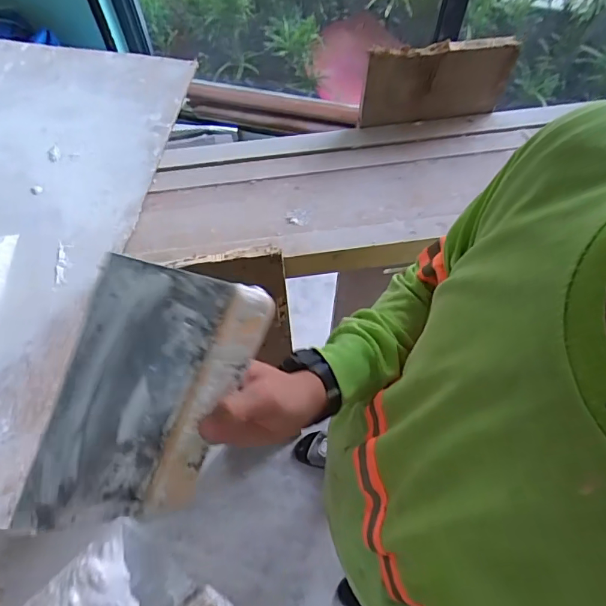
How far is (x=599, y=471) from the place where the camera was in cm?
19.6

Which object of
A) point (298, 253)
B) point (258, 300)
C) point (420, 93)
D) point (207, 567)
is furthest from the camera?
point (207, 567)

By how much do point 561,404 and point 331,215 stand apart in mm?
497

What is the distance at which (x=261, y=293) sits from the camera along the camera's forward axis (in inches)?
12.56

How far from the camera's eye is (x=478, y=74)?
2.261ft

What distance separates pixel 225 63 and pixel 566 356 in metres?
2.170

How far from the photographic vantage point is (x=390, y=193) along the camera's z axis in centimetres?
68.8

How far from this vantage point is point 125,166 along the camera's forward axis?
696 millimetres

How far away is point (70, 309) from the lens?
590mm

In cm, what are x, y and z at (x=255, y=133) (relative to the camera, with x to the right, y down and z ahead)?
(-19.1, -68.9, 185.2)

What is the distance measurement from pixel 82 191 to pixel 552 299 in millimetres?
643

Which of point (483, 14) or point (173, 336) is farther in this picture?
point (483, 14)

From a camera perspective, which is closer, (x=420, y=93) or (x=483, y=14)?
(x=420, y=93)

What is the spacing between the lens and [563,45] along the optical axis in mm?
1735

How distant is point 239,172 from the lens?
70.9 cm

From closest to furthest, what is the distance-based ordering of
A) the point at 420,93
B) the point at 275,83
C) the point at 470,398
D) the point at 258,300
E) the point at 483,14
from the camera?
the point at 470,398, the point at 258,300, the point at 420,93, the point at 483,14, the point at 275,83

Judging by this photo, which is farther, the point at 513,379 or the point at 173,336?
the point at 173,336

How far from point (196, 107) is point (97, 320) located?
177.2 centimetres

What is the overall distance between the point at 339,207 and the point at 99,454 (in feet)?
1.595

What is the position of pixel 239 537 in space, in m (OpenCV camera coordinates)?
(-0.176, 0.645, 1.253)

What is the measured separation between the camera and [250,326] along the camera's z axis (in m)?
0.321

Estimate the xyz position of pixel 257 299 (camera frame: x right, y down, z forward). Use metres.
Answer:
(-0.031, -0.002, 0.313)

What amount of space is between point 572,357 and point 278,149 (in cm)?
59.5
